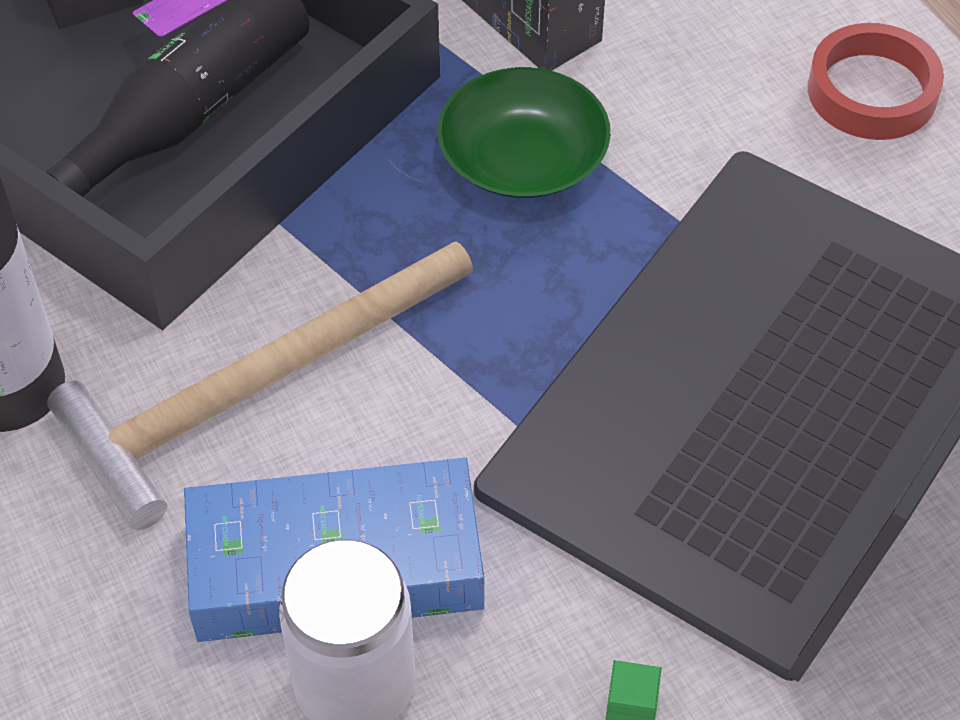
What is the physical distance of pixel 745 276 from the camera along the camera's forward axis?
124.4 cm

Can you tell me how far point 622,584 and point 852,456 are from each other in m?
0.17

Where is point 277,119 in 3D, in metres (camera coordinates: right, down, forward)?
(-0.149, -0.177, 1.339)

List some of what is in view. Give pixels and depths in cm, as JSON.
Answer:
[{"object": "laptop", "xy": [750, 415], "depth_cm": 117.7}, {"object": "block", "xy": [633, 691], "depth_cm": 104.8}]

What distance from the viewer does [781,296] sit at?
4.047 feet

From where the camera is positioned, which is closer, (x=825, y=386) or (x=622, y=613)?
(x=622, y=613)

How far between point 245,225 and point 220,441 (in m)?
0.16

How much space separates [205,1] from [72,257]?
225 millimetres

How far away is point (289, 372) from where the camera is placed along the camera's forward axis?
3.930 feet

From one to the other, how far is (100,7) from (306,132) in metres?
0.25

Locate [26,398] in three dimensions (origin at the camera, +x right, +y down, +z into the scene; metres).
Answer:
(-0.291, 0.025, 1.167)

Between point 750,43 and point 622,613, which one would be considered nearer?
point 622,613

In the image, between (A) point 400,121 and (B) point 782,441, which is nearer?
(B) point 782,441

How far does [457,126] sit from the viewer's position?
131.9 cm

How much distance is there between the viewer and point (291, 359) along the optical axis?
3.913 feet

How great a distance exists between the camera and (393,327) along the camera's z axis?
1.23 meters

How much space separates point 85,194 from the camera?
1.27 meters

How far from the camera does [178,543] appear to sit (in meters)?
1.14
